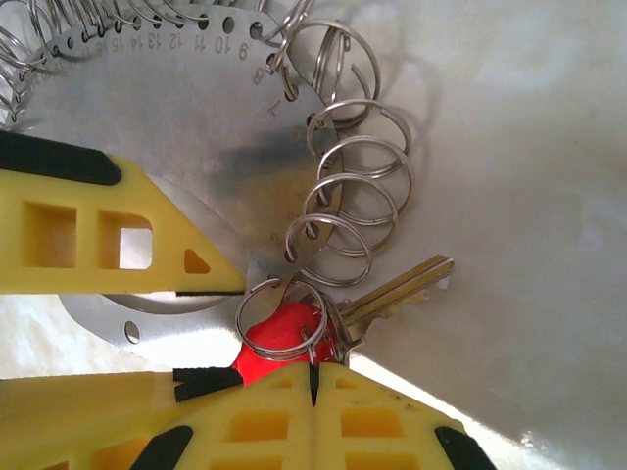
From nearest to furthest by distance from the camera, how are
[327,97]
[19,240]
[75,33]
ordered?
[19,240] → [327,97] → [75,33]

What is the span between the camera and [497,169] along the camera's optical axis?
0.264 ft

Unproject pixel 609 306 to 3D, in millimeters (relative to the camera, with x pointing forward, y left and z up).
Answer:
(75, -58, -13)

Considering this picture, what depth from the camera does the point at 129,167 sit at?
0.07m

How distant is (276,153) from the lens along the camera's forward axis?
0.327 ft

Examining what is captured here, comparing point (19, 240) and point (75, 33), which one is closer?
point (19, 240)

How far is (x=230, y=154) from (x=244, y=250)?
0.03 m

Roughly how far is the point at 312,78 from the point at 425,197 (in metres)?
0.04

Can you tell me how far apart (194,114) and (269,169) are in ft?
0.10

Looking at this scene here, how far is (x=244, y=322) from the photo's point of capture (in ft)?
0.36

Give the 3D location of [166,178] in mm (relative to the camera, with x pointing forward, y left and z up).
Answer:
(122, 47, 19)

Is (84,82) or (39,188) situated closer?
(39,188)

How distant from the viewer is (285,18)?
9.8 cm

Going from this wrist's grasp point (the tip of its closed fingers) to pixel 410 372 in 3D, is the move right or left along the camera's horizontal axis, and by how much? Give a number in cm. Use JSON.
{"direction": "right", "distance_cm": 2.4}

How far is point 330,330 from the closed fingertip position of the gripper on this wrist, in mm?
14

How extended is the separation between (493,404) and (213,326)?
7.9 cm

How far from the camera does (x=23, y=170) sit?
0.06 metres

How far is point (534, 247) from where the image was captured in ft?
0.26

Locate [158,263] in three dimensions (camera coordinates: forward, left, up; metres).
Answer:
(0.076, 0.031, -0.005)

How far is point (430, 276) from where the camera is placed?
0.296ft

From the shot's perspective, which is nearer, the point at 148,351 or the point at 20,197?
the point at 20,197

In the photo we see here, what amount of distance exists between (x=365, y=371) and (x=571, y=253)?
57 millimetres

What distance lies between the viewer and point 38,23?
14.6cm

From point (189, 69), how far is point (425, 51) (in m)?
0.07

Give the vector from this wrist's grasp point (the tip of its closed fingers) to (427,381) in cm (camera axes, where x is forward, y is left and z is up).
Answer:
(0.3, -2.8, 0.0)

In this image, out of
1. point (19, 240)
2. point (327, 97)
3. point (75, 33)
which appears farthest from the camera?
point (75, 33)

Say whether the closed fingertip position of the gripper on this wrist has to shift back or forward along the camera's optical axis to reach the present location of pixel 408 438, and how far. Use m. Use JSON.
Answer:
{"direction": "back", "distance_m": 0.033}
